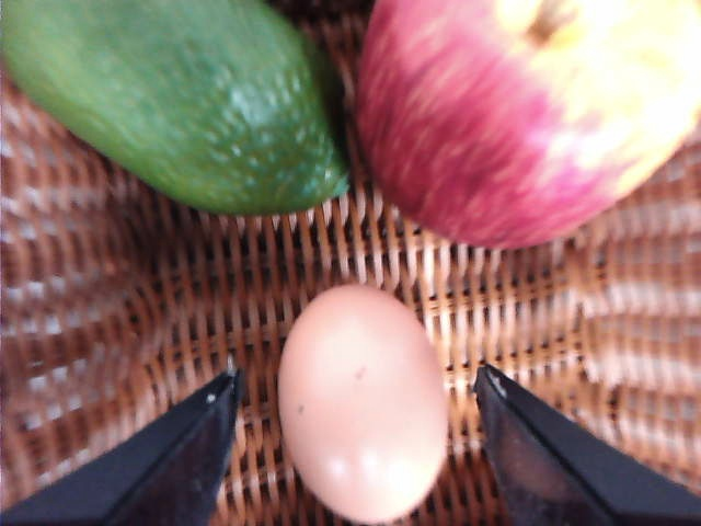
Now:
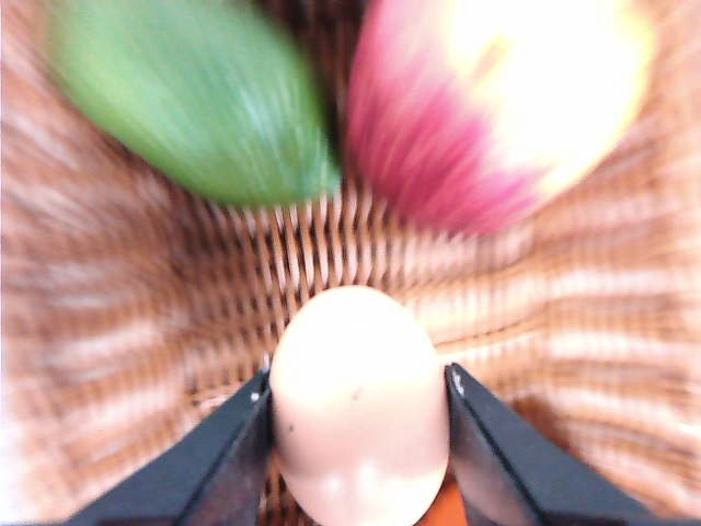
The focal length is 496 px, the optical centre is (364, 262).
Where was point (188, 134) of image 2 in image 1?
[160, 125]
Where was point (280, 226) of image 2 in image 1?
[278, 235]
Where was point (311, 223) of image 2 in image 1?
[313, 230]
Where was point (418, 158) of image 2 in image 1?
[451, 155]
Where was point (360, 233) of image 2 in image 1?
[370, 242]
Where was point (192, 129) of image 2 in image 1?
[164, 119]
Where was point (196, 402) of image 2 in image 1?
hidden
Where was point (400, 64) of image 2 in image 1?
[429, 33]
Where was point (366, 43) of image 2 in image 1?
[384, 8]
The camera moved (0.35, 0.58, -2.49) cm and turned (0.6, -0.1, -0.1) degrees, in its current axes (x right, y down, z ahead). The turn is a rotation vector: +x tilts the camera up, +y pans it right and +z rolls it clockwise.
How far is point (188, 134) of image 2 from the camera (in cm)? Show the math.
In image 1: (160, 125)
Lens distortion: small
Corrected for the turn = (160, 125) rotated by (-0.6, 0.1, 0.1) degrees = (162, 130)
Disparity in x = 162 - 188 = -26 px
Pixels from centre = 162 - 364 = -202 px
Depth = (focal length * move right - pixels from centre * move ahead) / disparity = (496 * 0.35 - (-202) * (-2.49)) / (-26) = (173.6 - 502.98) / (-26) = -329.38 / (-26) = 12.7 cm
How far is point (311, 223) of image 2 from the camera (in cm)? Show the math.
In image 1: (313, 230)
Lens distortion: small
Corrected for the turn = (313, 230) rotated by (-0.6, 0.1, 0.1) degrees = (314, 235)
Disparity in y = 235 - 223 = 12 px
Pixels from centre = 235 - 262 = -27 px
Depth = (focal length * move down - pixels from centre * move ahead) / disparity = (496 * 0.58 - (-27) * (-2.49)) / 12 = (287.68 - 67.23) / 12 = 220.45 / 12 = 18.4 cm
